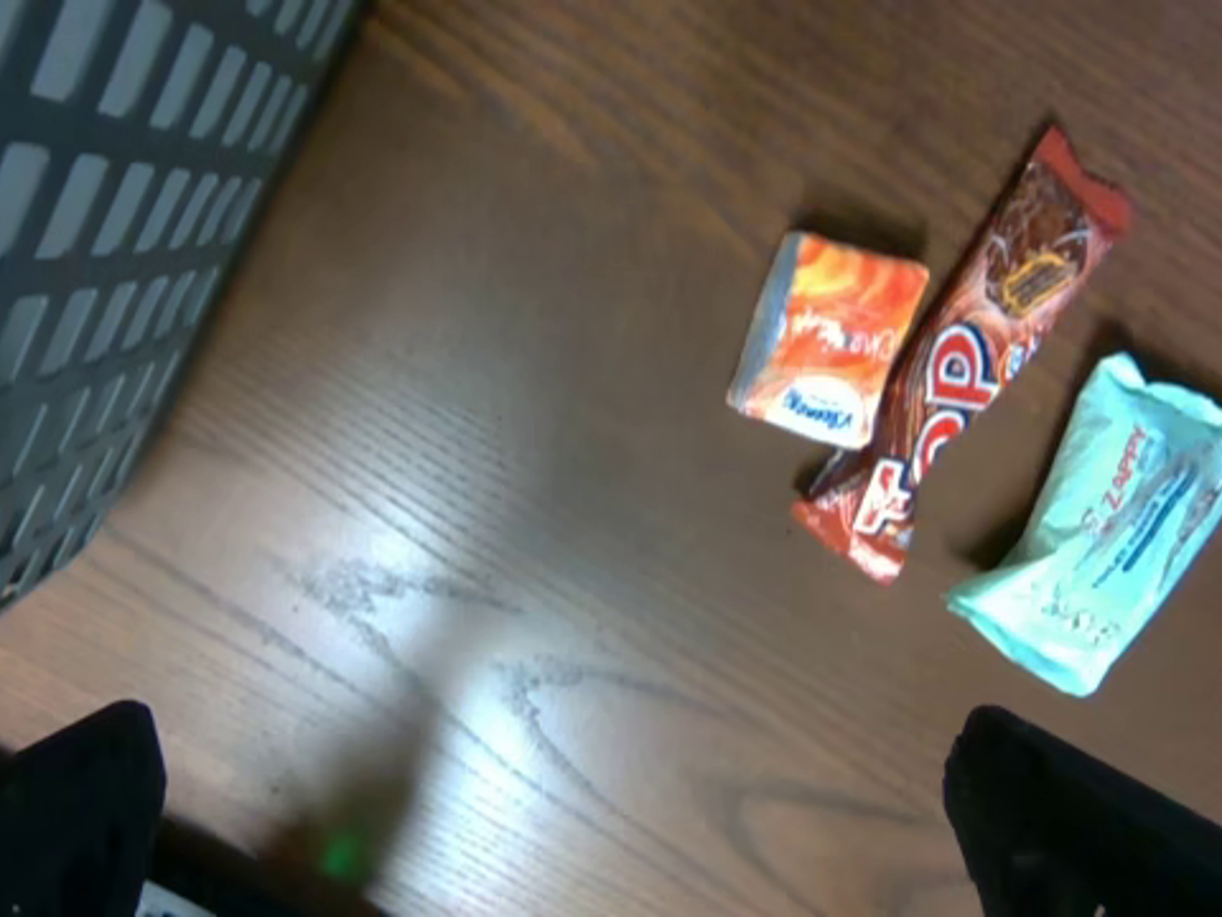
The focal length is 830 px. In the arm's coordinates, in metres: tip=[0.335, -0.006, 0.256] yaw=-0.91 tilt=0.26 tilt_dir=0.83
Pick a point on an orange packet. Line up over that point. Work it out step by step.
Orange packet: pixel (838, 301)
Where the gripper would land: (574, 411)
Error right in the picture ~ 0.099 m
Error up in the picture ~ 0.049 m
Picture right, in the arm's axes = (cos(yaw), sin(yaw)) = (cos(-0.91), sin(-0.91)) = (0.614, -0.790)
Picture up, in the arm's axes = (-sin(yaw), cos(yaw)) = (0.790, 0.614)
Move = error right * picture right + error up * picture up = 0.099 * (0.614, -0.790) + 0.049 * (0.790, 0.614) = (0.099, -0.048) m
Goal = tip + move = (0.335, -0.006) + (0.099, -0.048) = (0.434, -0.054) m
Distance to move = sqrt(0.099**2 + (-0.048)**2) = 0.110 m
Already lined up (within 0.02 m)? 0.110 >= 0.02, so no
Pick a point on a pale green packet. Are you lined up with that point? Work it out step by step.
Pale green packet: pixel (1157, 459)
Where the gripper would land: (574, 411)
Error right in the picture ~ 0.219 m
Error up in the picture ~ -0.008 m
Picture right, in the arm's axes = (cos(yaw), sin(yaw)) = (cos(-0.91), sin(-0.91)) = (0.614, -0.790)
Picture up, in the arm's axes = (-sin(yaw), cos(yaw)) = (0.790, 0.614)
Move = error right * picture right + error up * picture up = 0.219 * (0.614, -0.790) + (-0.008) * (0.790, 0.614) = (0.128, -0.178) m
Goal = tip + move = (0.335, -0.006) + (0.128, -0.178) = (0.463, -0.184) m
Distance to move = sqrt(0.128**2 + (-0.178)**2) = 0.219 m
Lined up (within 0.02 m)? 0.219 >= 0.02, so no
